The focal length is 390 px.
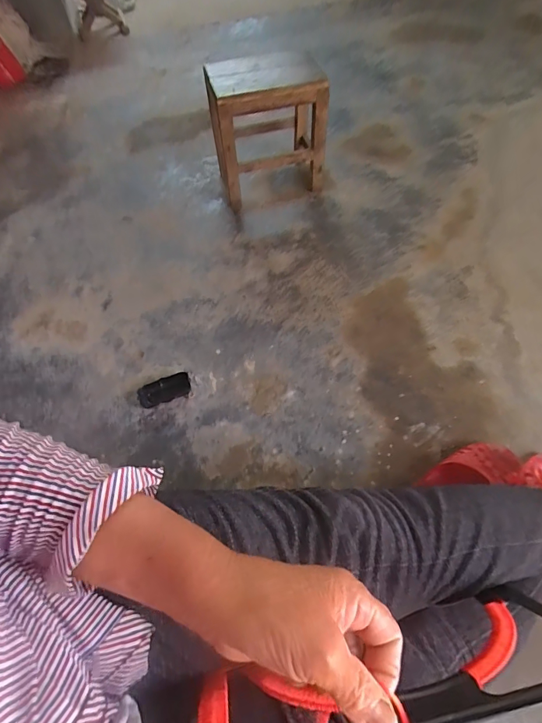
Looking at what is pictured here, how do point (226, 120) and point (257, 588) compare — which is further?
point (226, 120)

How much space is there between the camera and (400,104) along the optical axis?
4.400 ft

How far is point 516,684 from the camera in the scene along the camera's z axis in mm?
554

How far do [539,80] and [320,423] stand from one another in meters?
1.29

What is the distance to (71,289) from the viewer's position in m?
1.02

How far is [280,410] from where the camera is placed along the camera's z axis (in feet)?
2.58

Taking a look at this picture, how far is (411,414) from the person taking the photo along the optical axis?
0.77 metres

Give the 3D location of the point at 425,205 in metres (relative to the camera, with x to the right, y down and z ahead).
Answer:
(0.439, -0.444, 1.098)

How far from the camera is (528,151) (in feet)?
3.69

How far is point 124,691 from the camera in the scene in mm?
293

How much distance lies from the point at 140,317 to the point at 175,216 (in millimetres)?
387

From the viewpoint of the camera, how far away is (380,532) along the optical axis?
1.191ft

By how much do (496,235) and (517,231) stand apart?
0.06 meters

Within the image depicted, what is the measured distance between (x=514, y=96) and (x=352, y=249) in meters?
0.83

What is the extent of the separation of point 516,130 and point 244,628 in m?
1.49

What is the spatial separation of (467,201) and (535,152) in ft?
0.85

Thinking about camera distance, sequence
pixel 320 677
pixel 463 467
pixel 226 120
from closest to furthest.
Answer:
1. pixel 320 677
2. pixel 463 467
3. pixel 226 120

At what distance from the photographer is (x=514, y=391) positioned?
0.78 metres

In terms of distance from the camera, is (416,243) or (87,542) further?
(416,243)

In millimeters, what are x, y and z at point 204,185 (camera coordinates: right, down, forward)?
(-205, -539, 1184)

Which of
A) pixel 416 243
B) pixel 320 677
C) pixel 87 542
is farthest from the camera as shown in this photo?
pixel 416 243

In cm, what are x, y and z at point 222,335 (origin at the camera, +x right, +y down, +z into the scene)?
(-11.1, -6.0, 88.9)

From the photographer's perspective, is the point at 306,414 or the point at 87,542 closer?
the point at 87,542
